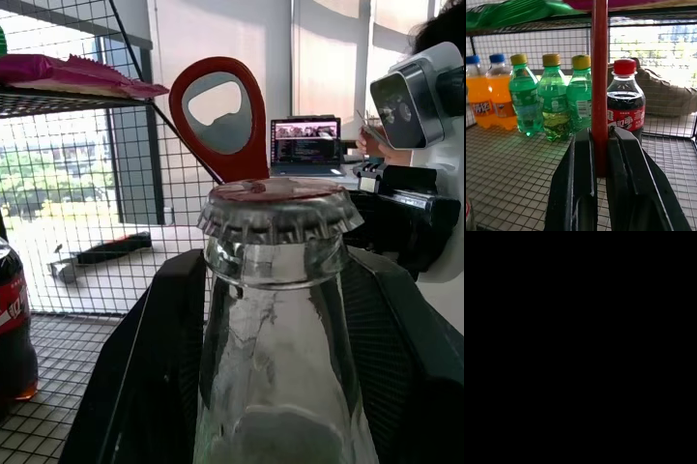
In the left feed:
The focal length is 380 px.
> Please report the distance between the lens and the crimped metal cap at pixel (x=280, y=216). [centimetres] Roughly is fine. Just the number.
7
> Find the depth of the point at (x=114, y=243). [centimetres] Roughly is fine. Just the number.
57
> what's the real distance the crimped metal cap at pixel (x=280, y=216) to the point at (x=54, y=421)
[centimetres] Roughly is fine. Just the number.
26
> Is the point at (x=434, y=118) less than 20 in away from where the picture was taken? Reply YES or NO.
YES
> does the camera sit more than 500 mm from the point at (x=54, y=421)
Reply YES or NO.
NO
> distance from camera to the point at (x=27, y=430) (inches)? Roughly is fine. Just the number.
10
